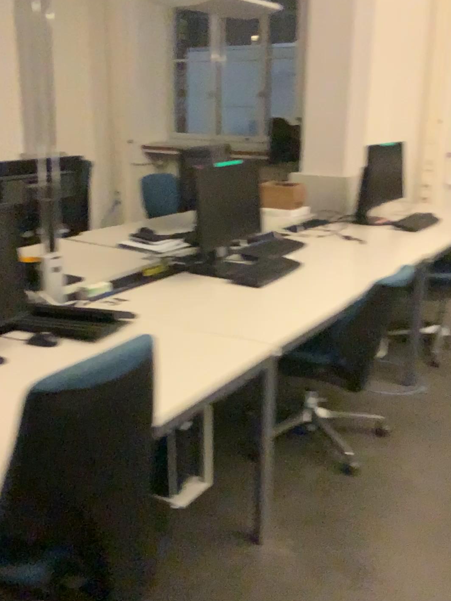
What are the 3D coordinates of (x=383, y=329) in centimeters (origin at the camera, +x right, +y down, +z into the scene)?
(97, 18, 417)

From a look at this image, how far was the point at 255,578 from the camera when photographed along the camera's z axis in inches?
85.0

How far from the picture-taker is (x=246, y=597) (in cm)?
207

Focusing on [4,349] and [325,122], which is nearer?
[4,349]

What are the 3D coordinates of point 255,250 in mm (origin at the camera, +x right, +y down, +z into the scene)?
(150, -250, 3361)

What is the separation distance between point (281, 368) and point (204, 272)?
0.68 m

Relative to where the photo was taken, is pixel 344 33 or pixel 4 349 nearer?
pixel 4 349

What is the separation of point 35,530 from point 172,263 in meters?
1.85

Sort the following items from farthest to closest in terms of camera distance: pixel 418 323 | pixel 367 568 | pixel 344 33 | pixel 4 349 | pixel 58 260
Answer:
pixel 344 33, pixel 418 323, pixel 58 260, pixel 367 568, pixel 4 349

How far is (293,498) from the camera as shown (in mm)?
2594

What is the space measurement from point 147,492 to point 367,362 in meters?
1.74

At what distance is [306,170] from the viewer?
4795 millimetres

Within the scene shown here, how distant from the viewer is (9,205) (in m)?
2.29

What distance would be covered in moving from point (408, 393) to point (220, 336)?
5.41ft

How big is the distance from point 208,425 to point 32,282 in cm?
94

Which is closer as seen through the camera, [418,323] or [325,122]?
[418,323]

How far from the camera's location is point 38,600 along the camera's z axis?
152 centimetres

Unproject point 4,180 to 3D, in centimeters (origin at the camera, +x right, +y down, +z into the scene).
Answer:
(-86, -47, 259)

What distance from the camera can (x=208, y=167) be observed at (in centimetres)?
306

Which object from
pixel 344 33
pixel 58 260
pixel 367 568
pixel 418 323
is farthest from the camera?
pixel 344 33

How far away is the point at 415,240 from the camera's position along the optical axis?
366 cm

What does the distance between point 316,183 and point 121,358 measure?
11.8ft

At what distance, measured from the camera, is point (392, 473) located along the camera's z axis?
9.09ft
